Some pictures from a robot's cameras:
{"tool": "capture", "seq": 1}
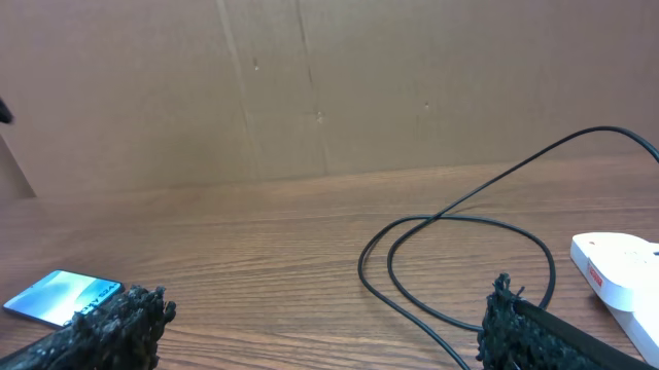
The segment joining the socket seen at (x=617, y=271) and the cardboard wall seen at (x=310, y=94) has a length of 491 millimetres.
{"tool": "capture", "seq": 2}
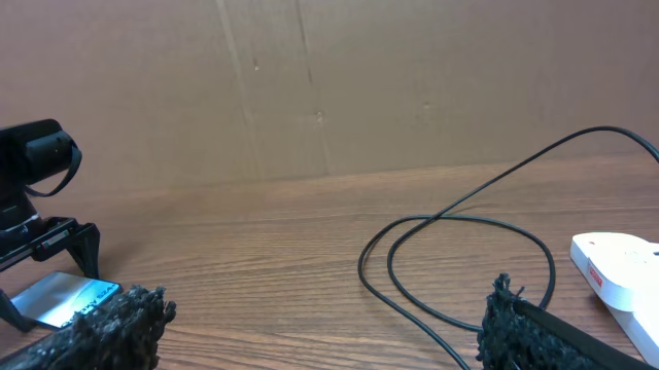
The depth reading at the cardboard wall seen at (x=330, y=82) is 591 millimetres.
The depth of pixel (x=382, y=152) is 623 millimetres.
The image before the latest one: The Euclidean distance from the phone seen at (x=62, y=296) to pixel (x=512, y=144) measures 710 millimetres.
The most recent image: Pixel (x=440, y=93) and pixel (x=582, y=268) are 336 millimetres apart.
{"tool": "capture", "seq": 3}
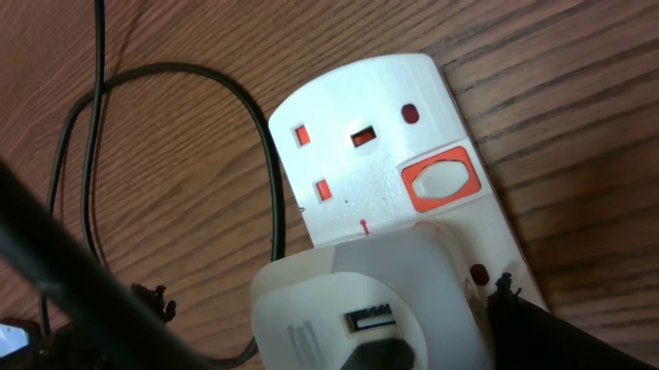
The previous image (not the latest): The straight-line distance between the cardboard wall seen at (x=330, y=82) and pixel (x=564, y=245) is 421 millimetres.
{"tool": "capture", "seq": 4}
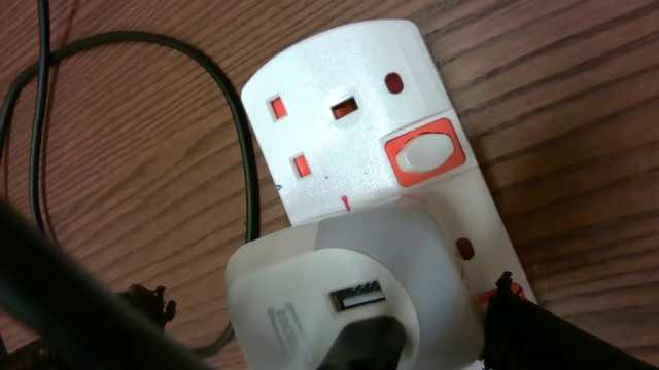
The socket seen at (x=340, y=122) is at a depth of 109 millimetres.
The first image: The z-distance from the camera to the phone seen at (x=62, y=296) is 437 millimetres.
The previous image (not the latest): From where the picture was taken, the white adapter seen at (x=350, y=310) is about 85 millimetres away.
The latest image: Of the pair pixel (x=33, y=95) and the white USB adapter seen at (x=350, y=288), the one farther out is pixel (x=33, y=95).
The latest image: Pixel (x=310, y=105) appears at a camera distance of 112 millimetres.
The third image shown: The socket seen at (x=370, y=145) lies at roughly 113 millimetres from the camera.
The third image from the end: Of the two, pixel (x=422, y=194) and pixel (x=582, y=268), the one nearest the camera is pixel (x=582, y=268).
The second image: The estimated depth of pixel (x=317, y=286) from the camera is 381 millimetres.
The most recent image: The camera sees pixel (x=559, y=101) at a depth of 107 millimetres.
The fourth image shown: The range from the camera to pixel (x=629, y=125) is 101 millimetres.
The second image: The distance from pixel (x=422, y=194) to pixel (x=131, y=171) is 660 millimetres.
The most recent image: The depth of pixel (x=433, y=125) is 102 millimetres.
